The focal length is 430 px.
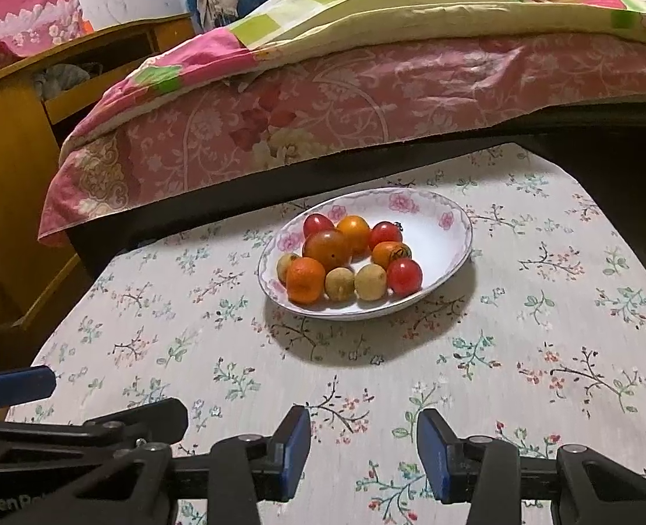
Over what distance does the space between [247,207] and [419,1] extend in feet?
1.139

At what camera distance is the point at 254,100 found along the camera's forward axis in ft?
1.581

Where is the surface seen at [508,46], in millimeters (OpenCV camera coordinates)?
(203, -254, 421)

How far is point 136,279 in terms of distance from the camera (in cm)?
48.6

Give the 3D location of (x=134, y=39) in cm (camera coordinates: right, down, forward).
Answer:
(-67.6, -80.5, 130.1)

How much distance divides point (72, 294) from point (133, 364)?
29.44 inches

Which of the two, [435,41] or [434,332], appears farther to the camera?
[435,41]

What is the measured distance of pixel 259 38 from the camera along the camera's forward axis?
459 mm

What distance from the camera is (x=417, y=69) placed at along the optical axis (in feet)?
1.453

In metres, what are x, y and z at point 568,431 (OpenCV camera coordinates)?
(0.143, 0.096, 0.211)

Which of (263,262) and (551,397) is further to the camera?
(263,262)

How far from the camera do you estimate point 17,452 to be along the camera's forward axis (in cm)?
9.5

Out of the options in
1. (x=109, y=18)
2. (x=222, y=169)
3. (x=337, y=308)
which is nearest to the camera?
(x=337, y=308)

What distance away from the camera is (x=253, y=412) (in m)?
0.291

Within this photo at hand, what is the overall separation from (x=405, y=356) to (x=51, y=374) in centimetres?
23.4

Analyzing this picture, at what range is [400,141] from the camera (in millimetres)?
474

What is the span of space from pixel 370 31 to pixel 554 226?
0.291 metres

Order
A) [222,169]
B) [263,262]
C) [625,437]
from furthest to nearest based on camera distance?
1. [222,169]
2. [263,262]
3. [625,437]

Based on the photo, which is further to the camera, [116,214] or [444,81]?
[116,214]

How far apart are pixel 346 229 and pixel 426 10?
275mm

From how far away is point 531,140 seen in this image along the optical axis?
17.86 inches

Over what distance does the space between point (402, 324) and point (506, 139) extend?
276 mm

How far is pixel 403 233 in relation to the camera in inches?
15.96
